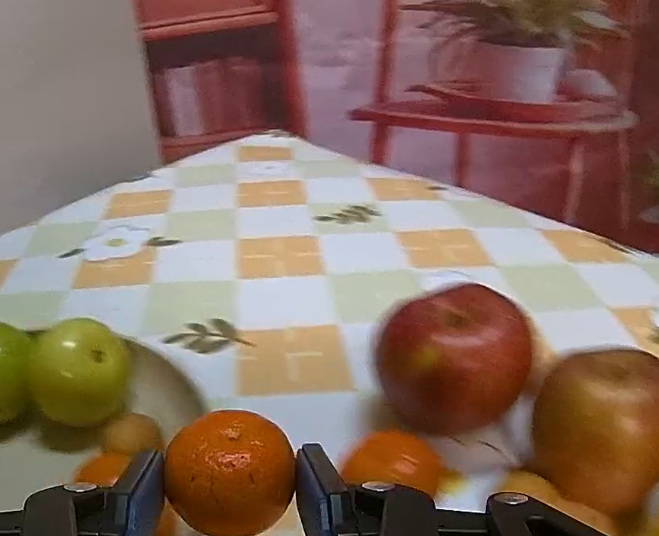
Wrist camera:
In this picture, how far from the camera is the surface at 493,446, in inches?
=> Approximately 9.7 in
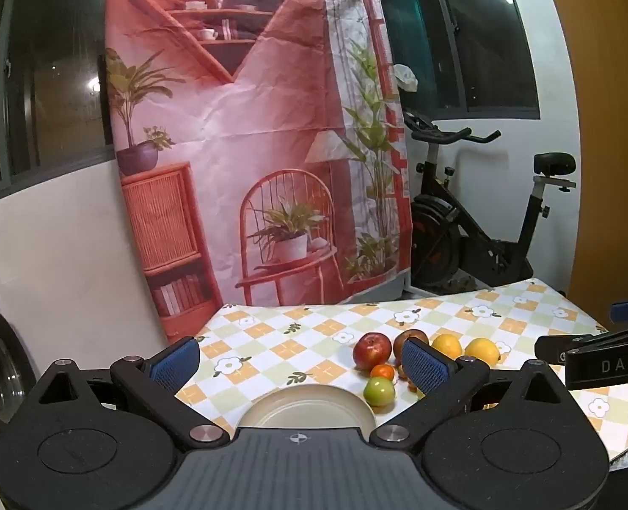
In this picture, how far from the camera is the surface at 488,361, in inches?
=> Approximately 17.3 in
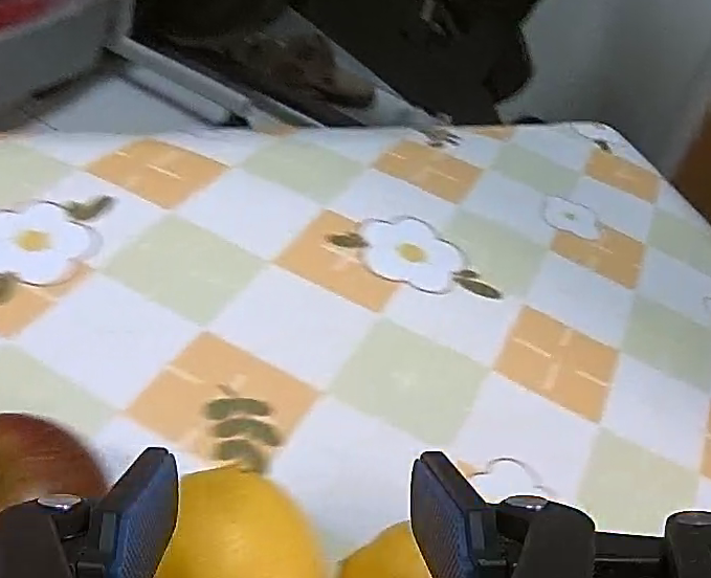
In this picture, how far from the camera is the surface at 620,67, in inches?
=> Approximately 51.2 in
